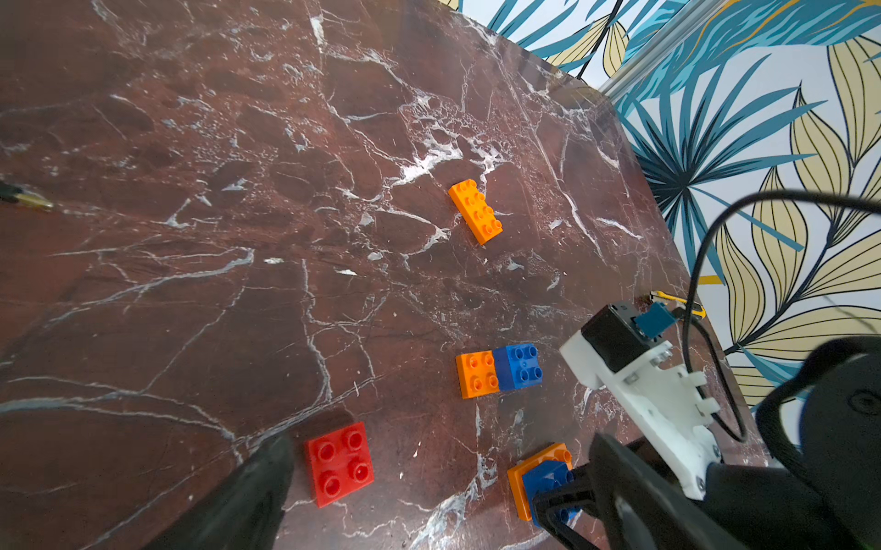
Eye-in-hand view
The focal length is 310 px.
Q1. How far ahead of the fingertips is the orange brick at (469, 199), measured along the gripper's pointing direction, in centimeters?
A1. 25.2 centimeters

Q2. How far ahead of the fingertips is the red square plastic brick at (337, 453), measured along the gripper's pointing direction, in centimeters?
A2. 5.0 centimeters

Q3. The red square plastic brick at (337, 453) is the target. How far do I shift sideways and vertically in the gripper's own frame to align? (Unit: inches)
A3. left 2.2 inches / down 3.0 inches

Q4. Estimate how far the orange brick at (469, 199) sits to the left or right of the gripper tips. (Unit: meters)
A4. right 0.032 meters

